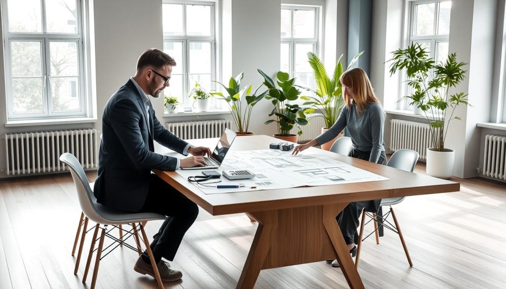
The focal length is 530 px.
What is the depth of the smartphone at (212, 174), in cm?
303.7
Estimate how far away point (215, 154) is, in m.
3.43
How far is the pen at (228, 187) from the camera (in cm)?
278.1
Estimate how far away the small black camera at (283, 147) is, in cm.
405.9
